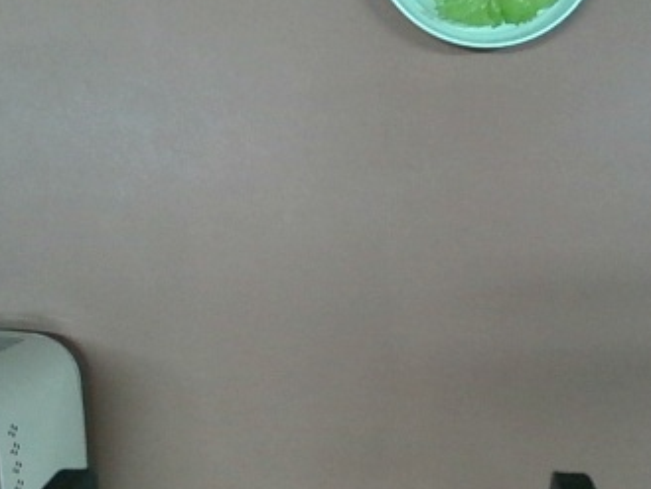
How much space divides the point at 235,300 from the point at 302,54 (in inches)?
8.78

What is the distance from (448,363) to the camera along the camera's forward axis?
674mm

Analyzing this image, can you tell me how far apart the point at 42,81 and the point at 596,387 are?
0.557 metres

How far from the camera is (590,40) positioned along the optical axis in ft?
2.134

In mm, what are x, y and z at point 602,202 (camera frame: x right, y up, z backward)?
(244, 37, -659)

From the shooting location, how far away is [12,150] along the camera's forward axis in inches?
26.78

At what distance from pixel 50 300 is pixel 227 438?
0.198 meters

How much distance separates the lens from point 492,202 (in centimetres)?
66.4

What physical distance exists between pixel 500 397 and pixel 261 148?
0.304m

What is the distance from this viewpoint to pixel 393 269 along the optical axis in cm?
67.1

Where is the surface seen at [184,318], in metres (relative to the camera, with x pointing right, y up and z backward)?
(-0.123, -0.065, -0.683)

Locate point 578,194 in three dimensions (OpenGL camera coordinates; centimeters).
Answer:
(22.3, 4.4, -66.0)

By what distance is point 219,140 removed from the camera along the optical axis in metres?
0.671

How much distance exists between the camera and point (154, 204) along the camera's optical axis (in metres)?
0.678

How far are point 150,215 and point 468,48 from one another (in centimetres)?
31.3

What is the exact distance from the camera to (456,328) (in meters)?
0.672

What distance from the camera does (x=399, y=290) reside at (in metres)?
0.672

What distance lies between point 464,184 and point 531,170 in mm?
60
